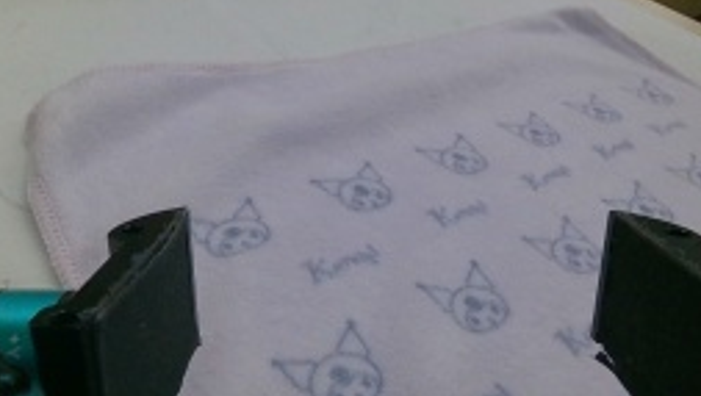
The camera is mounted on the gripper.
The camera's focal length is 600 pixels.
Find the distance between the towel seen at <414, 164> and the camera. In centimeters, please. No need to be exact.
25
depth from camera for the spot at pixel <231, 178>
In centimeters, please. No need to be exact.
22
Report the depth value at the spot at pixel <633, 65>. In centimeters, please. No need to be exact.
39
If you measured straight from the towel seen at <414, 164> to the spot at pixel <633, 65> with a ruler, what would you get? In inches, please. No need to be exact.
9
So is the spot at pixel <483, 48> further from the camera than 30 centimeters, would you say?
yes
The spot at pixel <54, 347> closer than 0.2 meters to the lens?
yes
